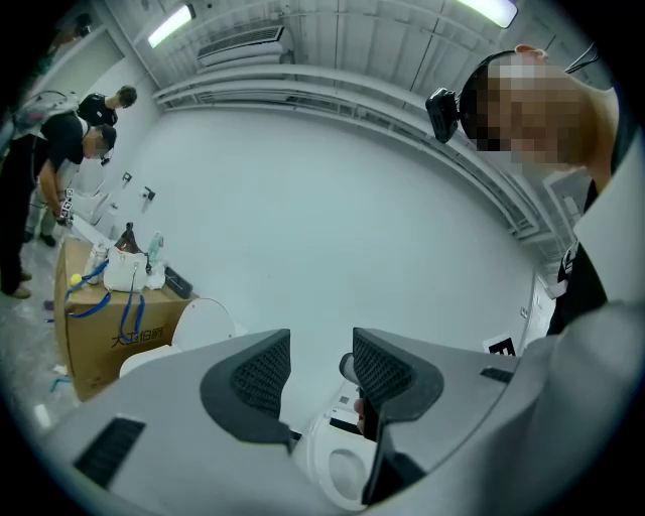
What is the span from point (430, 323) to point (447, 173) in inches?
56.61

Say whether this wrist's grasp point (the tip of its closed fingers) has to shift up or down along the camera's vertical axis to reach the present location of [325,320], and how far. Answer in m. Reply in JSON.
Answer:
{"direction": "down", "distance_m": 0.357}

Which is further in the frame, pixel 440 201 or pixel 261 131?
pixel 261 131

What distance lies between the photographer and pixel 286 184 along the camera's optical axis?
44.03 inches

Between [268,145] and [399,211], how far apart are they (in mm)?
1323

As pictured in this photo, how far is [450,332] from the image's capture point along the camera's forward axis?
34.21 inches

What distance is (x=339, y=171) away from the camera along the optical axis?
115.0 centimetres

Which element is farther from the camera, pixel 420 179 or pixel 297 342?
pixel 420 179

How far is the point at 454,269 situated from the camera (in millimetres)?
975

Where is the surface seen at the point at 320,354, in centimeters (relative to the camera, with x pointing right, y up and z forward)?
(-1.0, -62.2, 85.7)

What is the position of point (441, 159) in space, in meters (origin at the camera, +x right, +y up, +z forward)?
(1.077, 0.866, 1.030)

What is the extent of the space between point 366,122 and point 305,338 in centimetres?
184.9

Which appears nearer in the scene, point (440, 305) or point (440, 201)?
point (440, 305)

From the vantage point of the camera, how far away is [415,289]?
3.102ft

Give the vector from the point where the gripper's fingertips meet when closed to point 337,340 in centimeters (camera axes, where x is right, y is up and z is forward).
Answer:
(8.3, -47.9, 76.9)

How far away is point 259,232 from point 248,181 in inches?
19.36

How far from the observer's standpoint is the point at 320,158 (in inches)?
46.49

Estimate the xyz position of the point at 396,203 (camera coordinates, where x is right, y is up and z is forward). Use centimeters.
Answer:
(58.1, 41.2, 109.2)

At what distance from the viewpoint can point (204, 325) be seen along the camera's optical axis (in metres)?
0.667

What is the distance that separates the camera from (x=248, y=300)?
92.6 cm

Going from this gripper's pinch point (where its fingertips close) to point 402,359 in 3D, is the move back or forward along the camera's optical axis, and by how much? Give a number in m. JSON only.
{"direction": "back", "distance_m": 0.048}

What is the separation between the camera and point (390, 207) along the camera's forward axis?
1083 mm

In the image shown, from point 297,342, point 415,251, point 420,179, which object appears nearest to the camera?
point 297,342

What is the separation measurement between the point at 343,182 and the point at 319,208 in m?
0.296

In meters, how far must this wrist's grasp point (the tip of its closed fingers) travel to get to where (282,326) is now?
0.914

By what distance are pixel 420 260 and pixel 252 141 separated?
1.864m

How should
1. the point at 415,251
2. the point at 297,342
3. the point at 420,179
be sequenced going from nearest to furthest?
the point at 297,342 → the point at 415,251 → the point at 420,179
